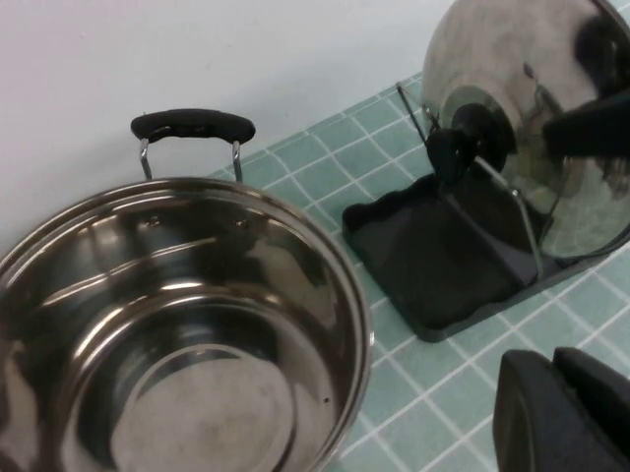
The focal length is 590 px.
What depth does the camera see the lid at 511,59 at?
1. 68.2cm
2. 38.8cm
2. 38.8cm
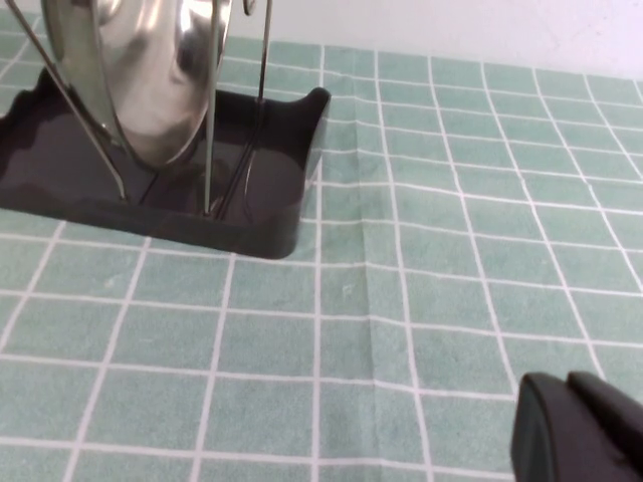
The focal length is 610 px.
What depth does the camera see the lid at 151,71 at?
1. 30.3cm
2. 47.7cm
1. 30.3cm
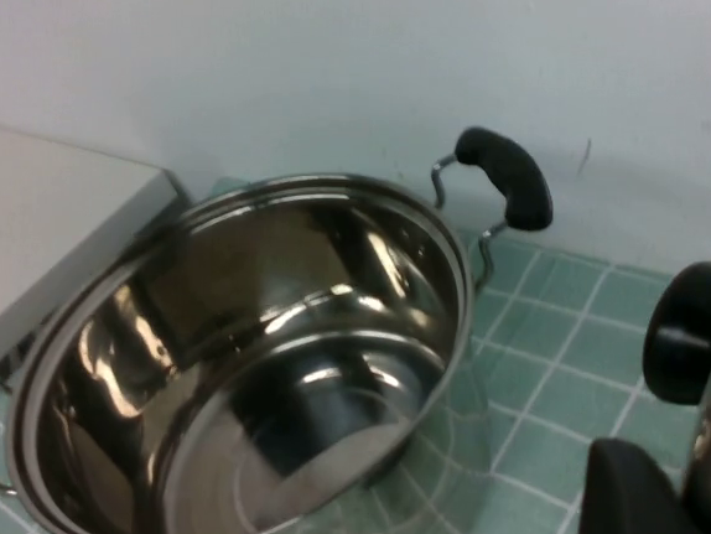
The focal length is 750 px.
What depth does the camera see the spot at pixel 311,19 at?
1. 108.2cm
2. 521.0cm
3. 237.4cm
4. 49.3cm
4. 49.3cm
